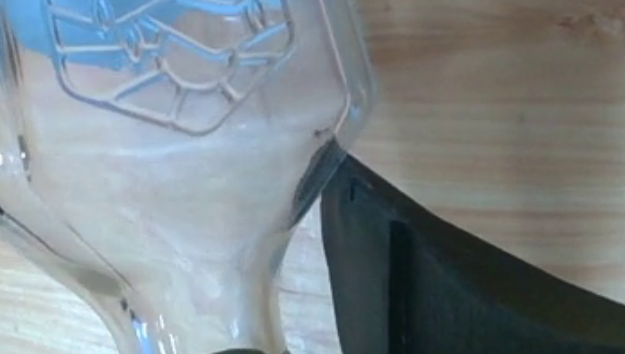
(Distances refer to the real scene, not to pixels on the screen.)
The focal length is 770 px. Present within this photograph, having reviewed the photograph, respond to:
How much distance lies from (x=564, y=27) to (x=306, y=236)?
0.083 m

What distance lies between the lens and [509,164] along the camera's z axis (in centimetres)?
19.3

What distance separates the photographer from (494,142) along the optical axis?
19.3 centimetres

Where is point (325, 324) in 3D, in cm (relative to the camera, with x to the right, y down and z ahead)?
(0.2, 3.8, 21.6)

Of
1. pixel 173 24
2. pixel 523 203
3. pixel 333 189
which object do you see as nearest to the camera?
pixel 173 24

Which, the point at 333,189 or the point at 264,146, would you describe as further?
the point at 333,189

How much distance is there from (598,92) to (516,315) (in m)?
0.118

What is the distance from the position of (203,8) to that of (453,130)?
0.105m

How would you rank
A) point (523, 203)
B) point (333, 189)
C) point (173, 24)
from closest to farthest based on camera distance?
point (173, 24) → point (333, 189) → point (523, 203)

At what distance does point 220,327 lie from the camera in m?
0.113

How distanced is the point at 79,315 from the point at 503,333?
0.639 ft

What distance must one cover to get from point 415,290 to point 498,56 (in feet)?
0.343

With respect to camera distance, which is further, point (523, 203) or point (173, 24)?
point (523, 203)

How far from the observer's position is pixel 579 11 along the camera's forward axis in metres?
0.182

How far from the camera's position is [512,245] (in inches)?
7.70

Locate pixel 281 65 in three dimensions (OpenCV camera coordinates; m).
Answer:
(-0.005, -0.015, 0.107)

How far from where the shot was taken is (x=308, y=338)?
21.8cm

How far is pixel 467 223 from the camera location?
7.81 inches

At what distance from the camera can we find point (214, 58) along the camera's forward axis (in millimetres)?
104

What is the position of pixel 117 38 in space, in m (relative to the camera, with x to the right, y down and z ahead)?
(-0.026, -0.018, 0.100)

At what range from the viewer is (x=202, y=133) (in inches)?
4.07
